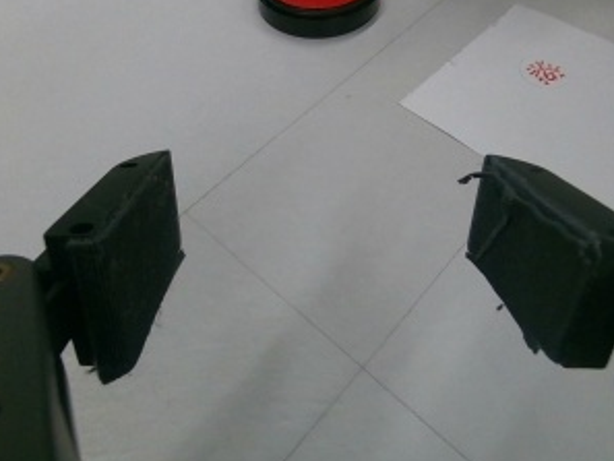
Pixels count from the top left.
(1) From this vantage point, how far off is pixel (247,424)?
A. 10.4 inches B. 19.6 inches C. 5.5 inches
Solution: C.
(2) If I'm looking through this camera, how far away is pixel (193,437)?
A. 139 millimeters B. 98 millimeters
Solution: A.
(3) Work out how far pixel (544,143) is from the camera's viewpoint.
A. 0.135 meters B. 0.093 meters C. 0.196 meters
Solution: C.
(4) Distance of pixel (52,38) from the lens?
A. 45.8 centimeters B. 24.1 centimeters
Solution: B.
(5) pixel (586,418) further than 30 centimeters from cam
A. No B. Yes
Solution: A.
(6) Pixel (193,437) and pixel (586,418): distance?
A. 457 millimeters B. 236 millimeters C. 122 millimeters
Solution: C.
